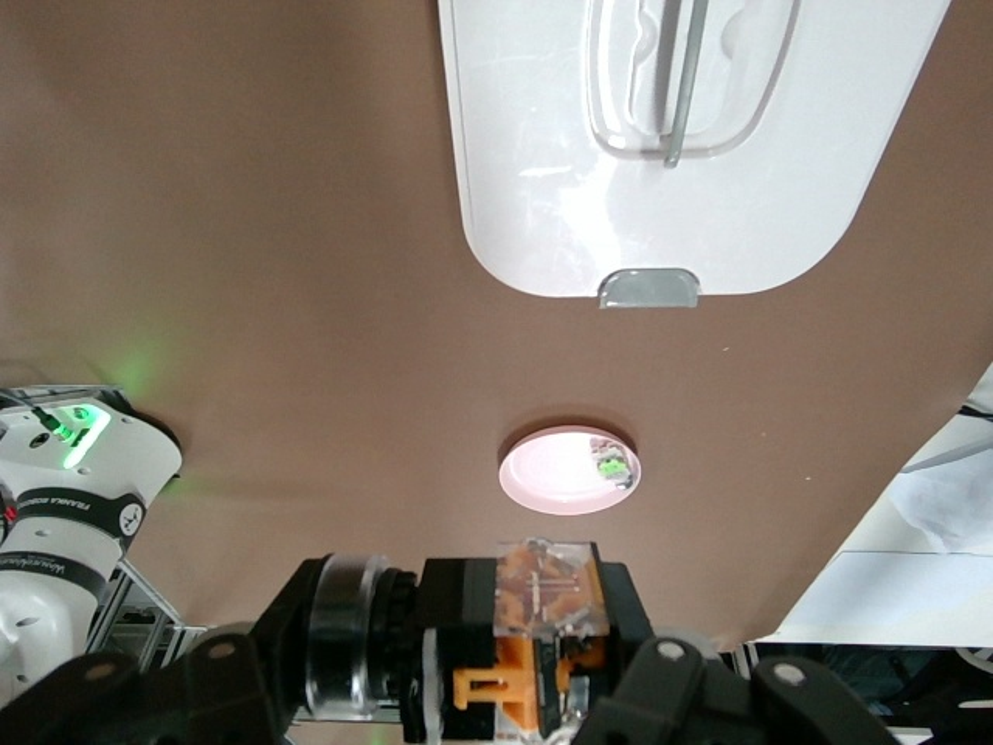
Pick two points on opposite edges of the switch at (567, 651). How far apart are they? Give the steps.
Real size: about 2.6 cm
Edges: (492, 623), (608, 667)
Size in pixels = sqrt((608 - 492)^2 + (667 - 623)^2) = 124 px
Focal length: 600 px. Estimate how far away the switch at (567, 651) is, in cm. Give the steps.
Distance from the camera = focal length * real size / size in pixels = 600 * 2.6 / 124 = 12.6 cm
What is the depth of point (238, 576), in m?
1.069
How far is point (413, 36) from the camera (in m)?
0.426
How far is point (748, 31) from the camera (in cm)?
28.6
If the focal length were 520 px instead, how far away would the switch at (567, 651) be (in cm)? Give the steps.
Distance from the camera = focal length * real size / size in pixels = 520 * 2.6 / 124 = 10.9 cm
